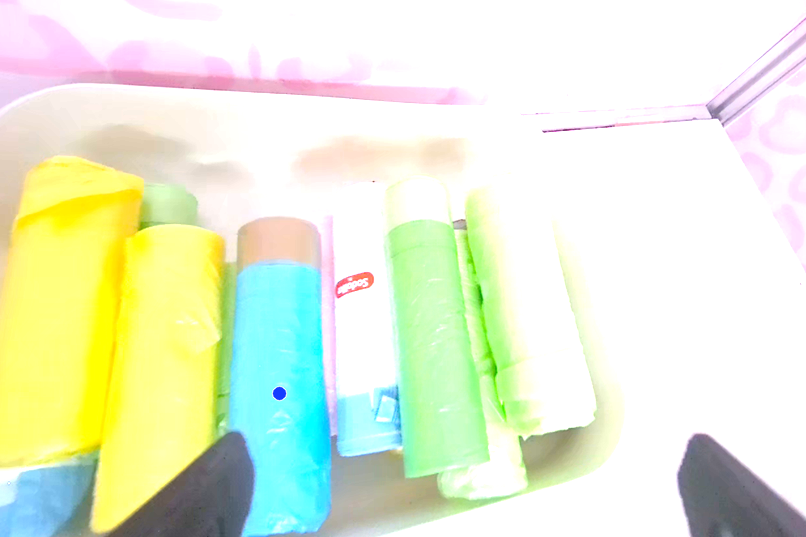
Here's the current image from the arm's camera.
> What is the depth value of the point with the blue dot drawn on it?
22.1 centimeters.
